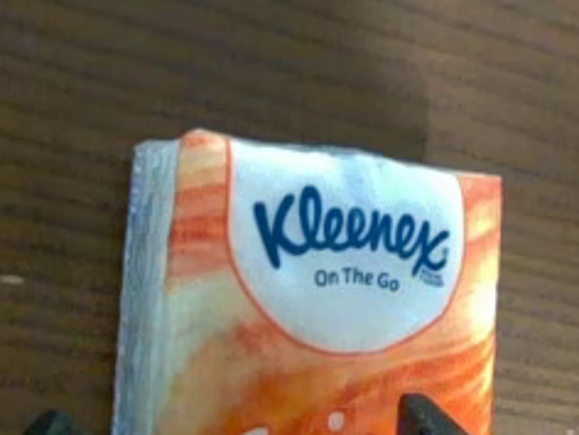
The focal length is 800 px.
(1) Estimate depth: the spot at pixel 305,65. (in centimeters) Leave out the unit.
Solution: 13.3
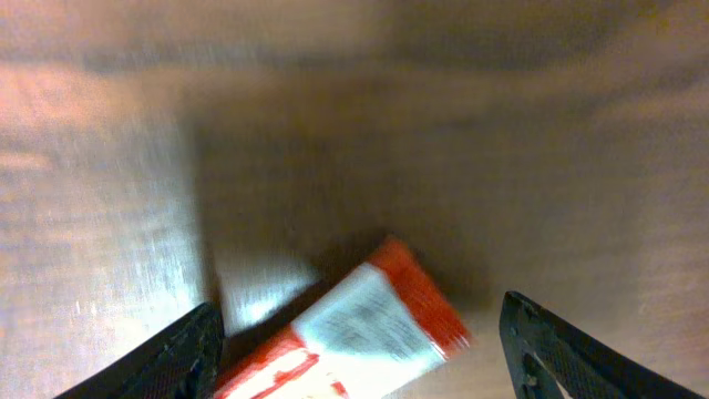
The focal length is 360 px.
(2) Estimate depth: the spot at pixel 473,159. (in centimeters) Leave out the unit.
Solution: 9.3
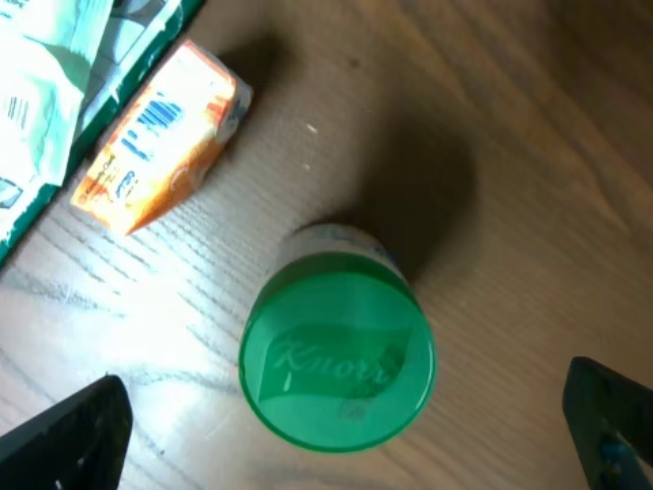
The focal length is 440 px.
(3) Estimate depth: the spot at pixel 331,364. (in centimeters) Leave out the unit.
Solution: 14.3
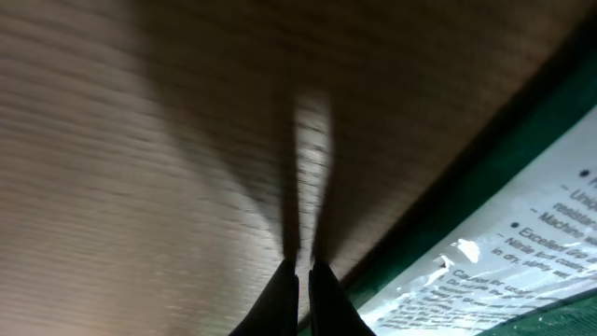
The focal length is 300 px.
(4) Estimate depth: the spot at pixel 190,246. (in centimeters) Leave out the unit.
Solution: 9.1
